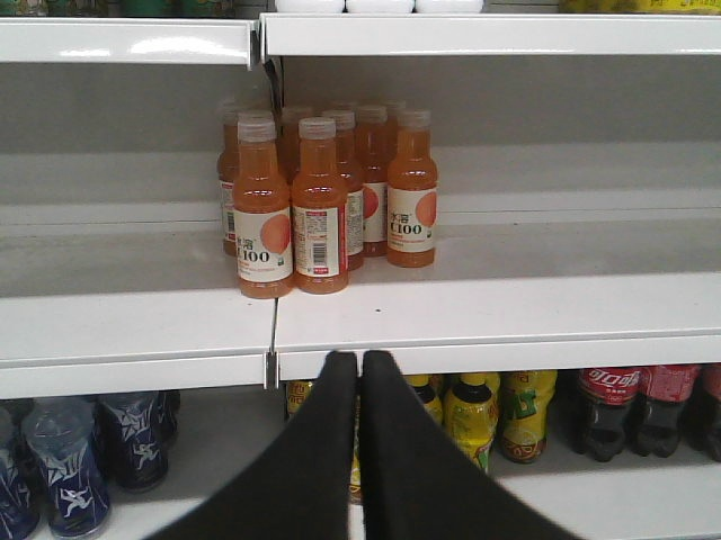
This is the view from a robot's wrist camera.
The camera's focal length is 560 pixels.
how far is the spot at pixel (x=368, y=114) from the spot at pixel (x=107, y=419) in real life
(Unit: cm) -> 50.4 centimetres.
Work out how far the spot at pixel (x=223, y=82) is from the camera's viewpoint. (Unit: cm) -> 77.7 centimetres.
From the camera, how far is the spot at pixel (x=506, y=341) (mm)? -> 564 millimetres.
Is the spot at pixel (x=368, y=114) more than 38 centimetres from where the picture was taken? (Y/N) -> Y.
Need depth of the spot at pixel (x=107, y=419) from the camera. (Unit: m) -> 0.707 metres.
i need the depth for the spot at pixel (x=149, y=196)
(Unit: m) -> 0.822 metres.
